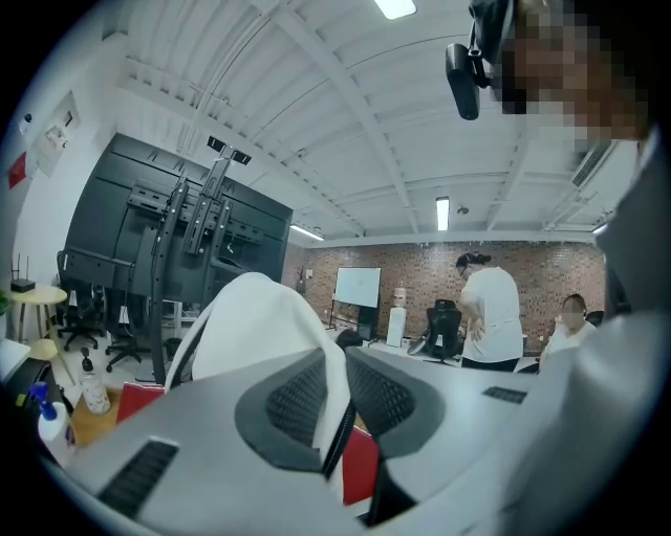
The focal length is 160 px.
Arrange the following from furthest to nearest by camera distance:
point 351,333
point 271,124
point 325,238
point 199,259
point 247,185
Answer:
point 325,238 > point 247,185 > point 271,124 > point 351,333 > point 199,259

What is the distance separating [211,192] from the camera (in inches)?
24.30

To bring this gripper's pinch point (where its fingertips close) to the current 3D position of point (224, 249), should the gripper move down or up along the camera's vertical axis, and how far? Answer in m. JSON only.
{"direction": "up", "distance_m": 0.140}

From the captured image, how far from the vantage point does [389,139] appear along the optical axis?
5.331 ft

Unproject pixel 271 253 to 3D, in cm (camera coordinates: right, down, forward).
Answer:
(-42.9, -7.8, 100.2)

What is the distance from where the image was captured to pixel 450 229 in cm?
340.6

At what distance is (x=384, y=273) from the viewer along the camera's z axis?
13.797 feet

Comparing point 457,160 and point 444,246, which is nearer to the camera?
point 457,160

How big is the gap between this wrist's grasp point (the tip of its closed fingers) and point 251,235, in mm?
865

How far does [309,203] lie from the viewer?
3.550 m

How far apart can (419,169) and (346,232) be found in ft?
10.697

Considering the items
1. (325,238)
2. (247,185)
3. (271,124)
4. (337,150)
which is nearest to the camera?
(271,124)

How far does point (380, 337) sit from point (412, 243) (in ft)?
8.655

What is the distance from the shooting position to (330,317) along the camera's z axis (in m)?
4.420

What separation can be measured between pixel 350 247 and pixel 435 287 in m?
2.734

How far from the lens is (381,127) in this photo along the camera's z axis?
1461 millimetres

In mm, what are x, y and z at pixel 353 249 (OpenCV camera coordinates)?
(568, -501, 4921)

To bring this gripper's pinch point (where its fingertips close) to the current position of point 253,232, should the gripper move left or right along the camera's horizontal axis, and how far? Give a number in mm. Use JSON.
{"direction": "left", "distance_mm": 466}

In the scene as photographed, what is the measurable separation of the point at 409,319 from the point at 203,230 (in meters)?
4.088

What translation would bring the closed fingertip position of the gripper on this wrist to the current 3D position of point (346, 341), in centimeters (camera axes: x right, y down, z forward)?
(8.3, 59.2, 114.4)

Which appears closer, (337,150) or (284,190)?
(337,150)

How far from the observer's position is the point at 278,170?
225.4 centimetres

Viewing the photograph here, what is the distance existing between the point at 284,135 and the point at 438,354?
3630mm

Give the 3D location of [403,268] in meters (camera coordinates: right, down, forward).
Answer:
(1.763, 0.079, 3.949)

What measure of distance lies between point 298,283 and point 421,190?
4.467 meters

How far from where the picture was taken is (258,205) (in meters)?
0.924
